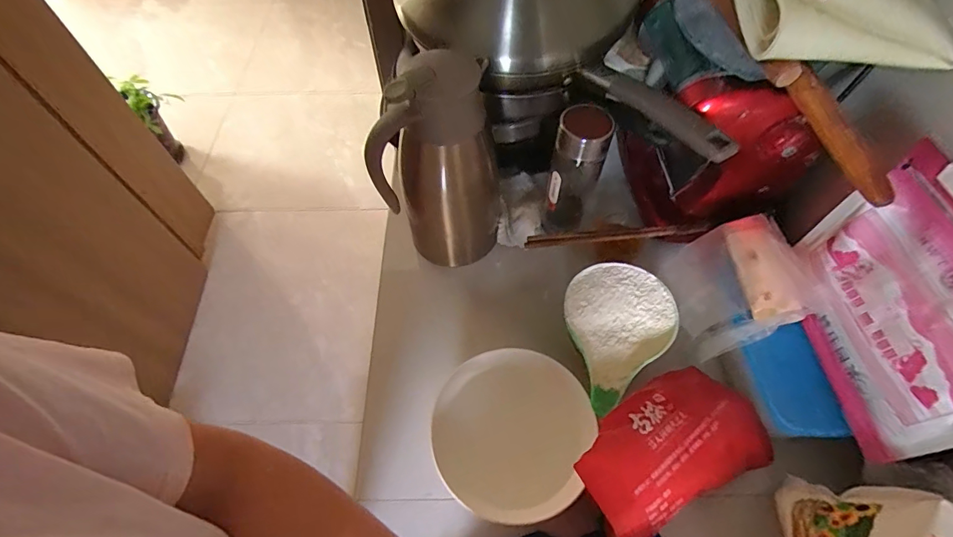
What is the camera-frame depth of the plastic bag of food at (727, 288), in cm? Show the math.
Edges: (679, 311), (801, 260)
True size across the line of sight: about 15.3 cm
Size in the image = sqrt((801 - 679)^2 + (311 - 260)^2) = 132 px
Focal length: about 440 px
Depth = focal length * true size / size in the image = 440 * 15.3 / 132 = 51.0 cm
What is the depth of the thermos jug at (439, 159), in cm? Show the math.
Edges: (425, 50), (449, 267)
True size across the line of sight: about 27.1 cm
Size in the image = sqrt((449 - 425)^2 + (267 - 50)^2) = 218 px
Depth = focal length * true size / size in the image = 440 * 27.1 / 218 = 54.7 cm
